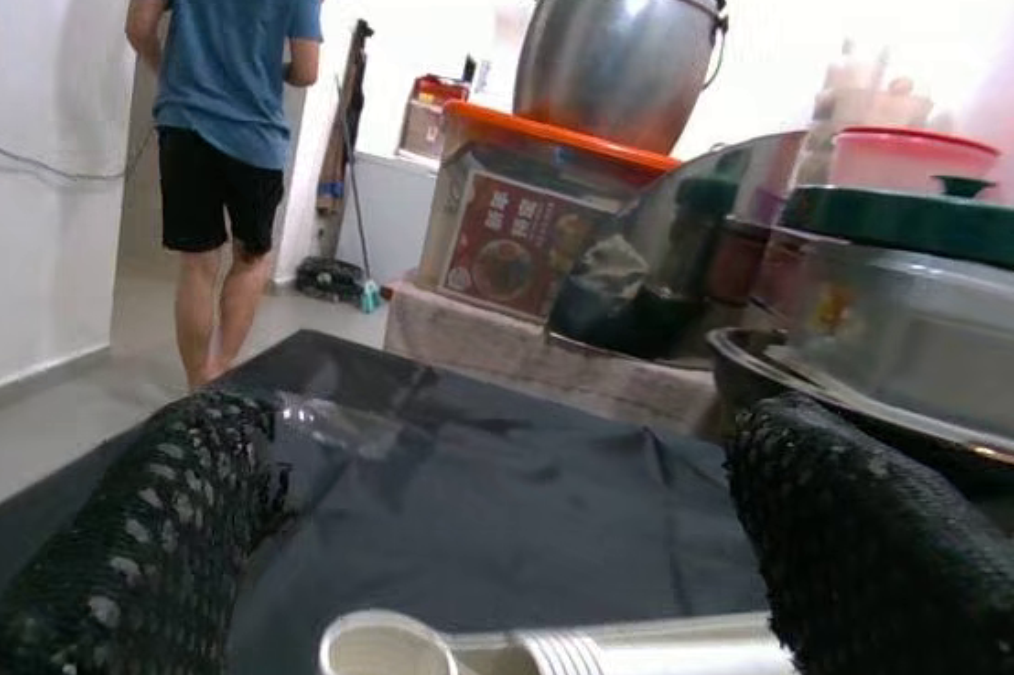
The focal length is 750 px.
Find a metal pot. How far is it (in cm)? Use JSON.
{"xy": [621, 35], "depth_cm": 105.8}
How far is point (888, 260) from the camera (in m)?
0.693
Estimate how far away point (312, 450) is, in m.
0.520
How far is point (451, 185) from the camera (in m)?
1.118
